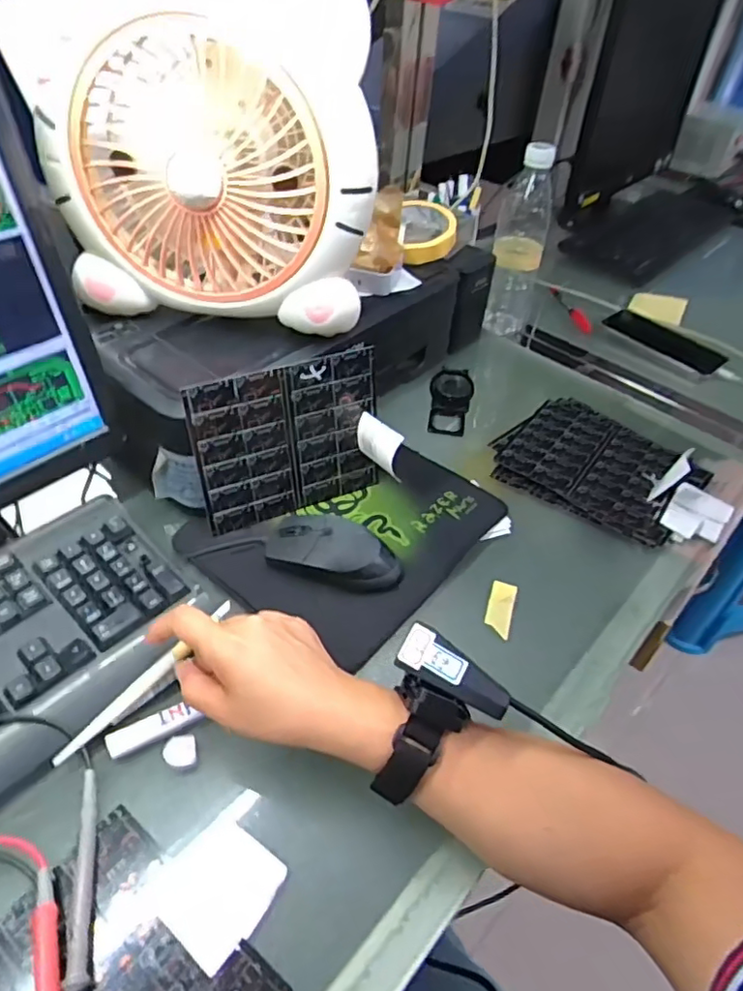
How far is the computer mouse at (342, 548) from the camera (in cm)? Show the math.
Endpoints: (271, 531), (403, 572)
Actual span ≈ 11.7 cm
Apparent span = √((403 − 271)² + (572 − 531)²) = 138 px
Focal length ≈ 610 px
Depth = focal length × actual span / apparent span = 610 × 11.7 / 138 = 51.7 cm
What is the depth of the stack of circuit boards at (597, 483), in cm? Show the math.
Endpoints: (494, 451), (670, 531)
Actual span ≈ 21.1 cm
Apparent span = √((670 − 494)² + (531 − 451)²) = 193 px
Depth = focal length × actual span / apparent span = 610 × 21.1 / 193 = 66.7 cm
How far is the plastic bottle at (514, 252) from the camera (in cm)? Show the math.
Endpoints: (540, 141), (503, 337)
Actual span ≈ 26.2 cm
Apparent span = √((540 − 503)² + (337 − 141)²) = 199 px
Depth = focal length × actual span / apparent span = 610 × 26.2 / 199 = 80.3 cm
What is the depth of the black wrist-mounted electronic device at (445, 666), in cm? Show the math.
Endpoints: (402, 642), (511, 702)
Actual span ≈ 7.4 cm
Apparent span = √((511 − 402)² + (702 − 642)²) = 124 px
Depth = focal length × actual span / apparent span = 610 × 7.4 / 124 = 36.4 cm
